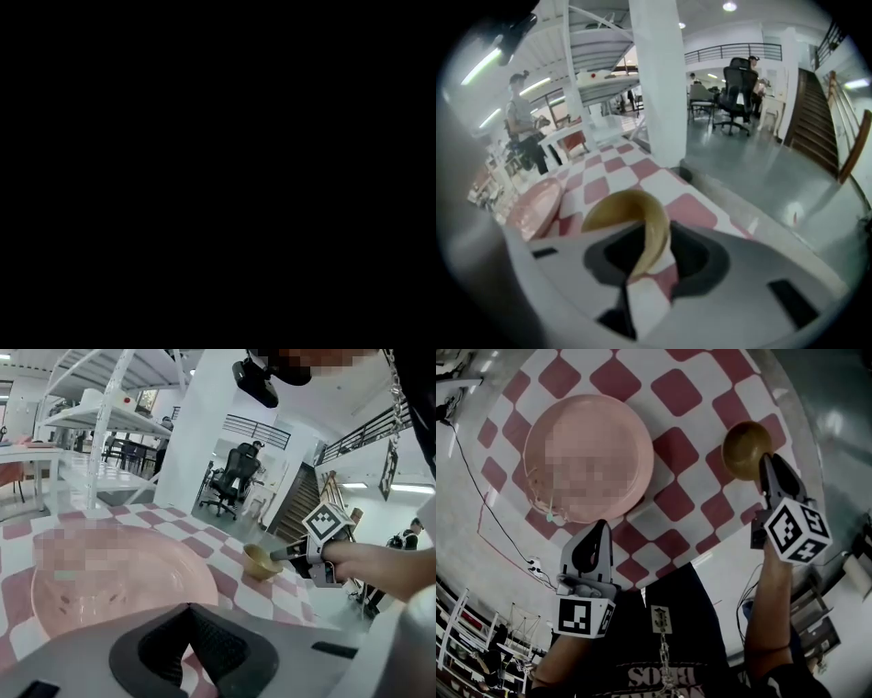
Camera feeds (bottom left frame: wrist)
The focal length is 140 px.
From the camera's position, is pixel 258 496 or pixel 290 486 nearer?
pixel 290 486

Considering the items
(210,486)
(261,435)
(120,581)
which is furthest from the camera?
(261,435)

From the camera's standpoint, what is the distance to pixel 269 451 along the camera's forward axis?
5.530 metres

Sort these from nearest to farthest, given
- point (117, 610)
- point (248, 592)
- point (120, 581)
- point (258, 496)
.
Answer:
point (117, 610), point (120, 581), point (248, 592), point (258, 496)

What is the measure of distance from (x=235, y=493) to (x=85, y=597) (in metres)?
2.145

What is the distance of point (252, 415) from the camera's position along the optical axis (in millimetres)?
5374

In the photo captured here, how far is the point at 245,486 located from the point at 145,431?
63.11 inches

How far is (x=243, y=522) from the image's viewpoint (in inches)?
101.55

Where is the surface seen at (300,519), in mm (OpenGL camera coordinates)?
(1895, 120, -3133)

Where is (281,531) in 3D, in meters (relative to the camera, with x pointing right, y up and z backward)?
(1.289, -0.141, -2.802)

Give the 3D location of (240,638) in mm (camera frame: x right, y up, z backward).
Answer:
(14, -56, -57)

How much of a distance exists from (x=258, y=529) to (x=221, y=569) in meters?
2.398

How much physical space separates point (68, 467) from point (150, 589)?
3.955 ft

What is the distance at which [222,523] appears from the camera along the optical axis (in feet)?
6.718

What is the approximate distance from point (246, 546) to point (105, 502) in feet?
5.373

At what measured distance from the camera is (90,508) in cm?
49.5

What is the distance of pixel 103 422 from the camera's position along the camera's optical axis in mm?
387

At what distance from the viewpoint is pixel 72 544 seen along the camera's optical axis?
0.449ft

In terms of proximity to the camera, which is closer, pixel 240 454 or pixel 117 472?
pixel 117 472

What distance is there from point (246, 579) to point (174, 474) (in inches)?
29.84

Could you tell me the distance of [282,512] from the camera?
2558 millimetres

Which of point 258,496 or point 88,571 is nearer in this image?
point 88,571

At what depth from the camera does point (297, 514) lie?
3.219 metres
